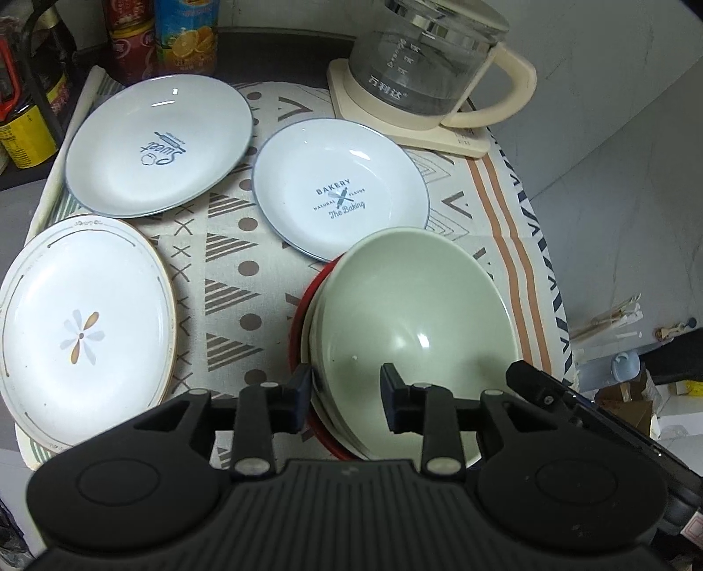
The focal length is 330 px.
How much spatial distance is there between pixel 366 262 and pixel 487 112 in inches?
11.40

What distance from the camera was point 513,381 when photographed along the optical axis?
0.168 metres

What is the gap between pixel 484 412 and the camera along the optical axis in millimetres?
88

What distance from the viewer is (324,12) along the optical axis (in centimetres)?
33.0

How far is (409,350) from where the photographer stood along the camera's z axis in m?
0.217

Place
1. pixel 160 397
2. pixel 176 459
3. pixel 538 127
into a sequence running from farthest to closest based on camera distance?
pixel 538 127
pixel 160 397
pixel 176 459

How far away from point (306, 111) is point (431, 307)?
0.923 ft

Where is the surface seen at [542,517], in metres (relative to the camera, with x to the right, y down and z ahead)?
(0.035, 0.040, 0.040)

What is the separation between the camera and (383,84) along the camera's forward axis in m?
0.301

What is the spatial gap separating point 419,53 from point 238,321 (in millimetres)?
306

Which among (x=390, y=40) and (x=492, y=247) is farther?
(x=492, y=247)

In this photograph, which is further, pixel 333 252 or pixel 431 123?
pixel 431 123

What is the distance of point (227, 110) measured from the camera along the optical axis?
0.292 metres

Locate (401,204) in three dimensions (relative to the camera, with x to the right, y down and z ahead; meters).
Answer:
(0.056, -0.093, 0.329)

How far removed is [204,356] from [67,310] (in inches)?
5.45

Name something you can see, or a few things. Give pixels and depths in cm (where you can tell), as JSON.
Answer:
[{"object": "pale green bowl", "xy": [413, 316], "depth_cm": 21.8}, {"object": "flower plate", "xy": [84, 334], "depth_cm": 20.8}, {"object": "glass kettle", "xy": [422, 66]}]

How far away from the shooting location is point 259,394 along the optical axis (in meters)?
0.093

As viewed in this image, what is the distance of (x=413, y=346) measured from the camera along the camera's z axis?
0.716ft
